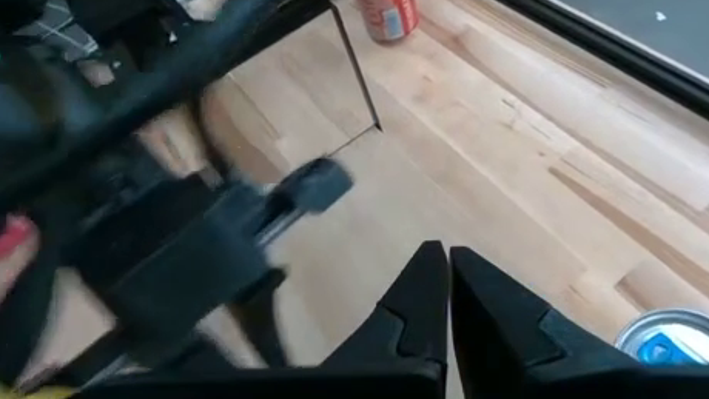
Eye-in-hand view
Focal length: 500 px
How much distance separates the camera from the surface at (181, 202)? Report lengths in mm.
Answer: It's 183 mm away.
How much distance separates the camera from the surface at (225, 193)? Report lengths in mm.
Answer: It's 179 mm away.
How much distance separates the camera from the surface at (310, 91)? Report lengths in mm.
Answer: It's 587 mm away.
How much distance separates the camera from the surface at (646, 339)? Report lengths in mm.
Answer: It's 182 mm away.
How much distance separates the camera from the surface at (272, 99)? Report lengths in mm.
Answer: It's 598 mm away.
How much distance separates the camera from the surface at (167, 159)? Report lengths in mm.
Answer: It's 589 mm away.
